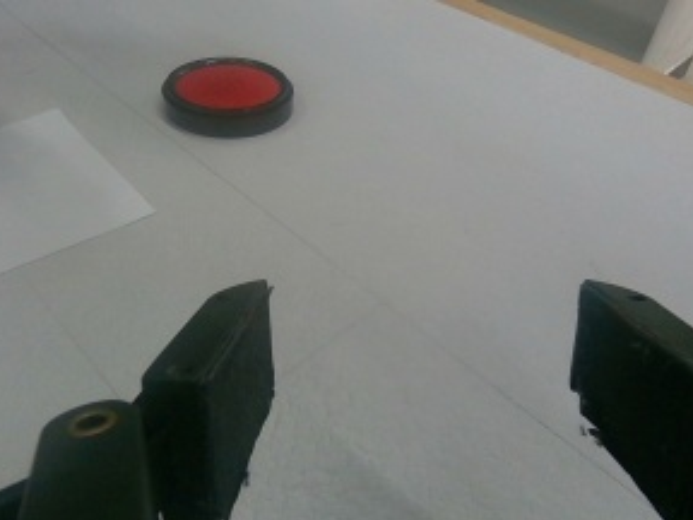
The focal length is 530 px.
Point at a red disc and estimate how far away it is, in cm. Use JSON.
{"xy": [222, 87], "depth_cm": 28.0}
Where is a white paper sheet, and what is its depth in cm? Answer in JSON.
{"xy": [8, 193], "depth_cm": 22.1}
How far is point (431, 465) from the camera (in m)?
0.155
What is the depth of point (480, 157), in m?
0.279
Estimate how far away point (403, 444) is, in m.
0.159
